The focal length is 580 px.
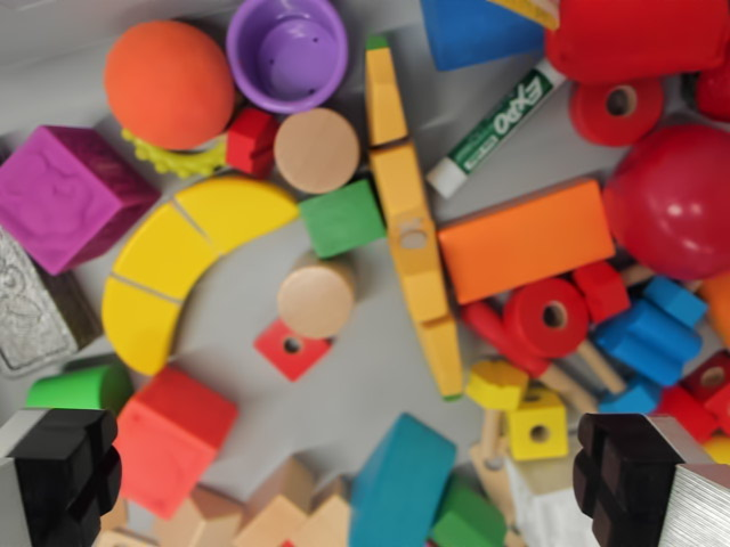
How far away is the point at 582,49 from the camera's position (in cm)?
25.4

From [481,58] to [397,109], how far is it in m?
0.049

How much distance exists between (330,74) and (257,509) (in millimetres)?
257

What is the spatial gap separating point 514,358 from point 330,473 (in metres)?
0.144

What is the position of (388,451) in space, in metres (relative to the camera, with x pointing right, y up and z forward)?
(0.008, -0.108, 0.354)

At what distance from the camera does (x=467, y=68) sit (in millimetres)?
321

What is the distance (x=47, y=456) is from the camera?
0.293 ft

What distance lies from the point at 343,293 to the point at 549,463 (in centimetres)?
16.2

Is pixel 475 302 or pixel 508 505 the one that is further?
pixel 508 505

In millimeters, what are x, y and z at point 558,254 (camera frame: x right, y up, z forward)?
(103, 12, 324)

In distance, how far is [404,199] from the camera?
29.3 cm

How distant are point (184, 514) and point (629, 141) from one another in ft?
1.130

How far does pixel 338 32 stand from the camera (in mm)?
277

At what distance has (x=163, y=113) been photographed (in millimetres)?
270

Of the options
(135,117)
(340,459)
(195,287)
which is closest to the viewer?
(135,117)

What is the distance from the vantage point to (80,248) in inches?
11.78

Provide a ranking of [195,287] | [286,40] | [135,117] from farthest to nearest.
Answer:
[195,287]
[286,40]
[135,117]

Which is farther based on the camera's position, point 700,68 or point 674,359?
point 674,359

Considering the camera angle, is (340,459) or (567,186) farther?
(340,459)

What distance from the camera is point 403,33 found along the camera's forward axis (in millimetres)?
316

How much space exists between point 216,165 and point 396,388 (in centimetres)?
17.4

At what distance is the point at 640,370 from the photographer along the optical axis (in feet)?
1.075

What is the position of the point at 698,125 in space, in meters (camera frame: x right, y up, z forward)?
(0.160, 0.074, 0.288)
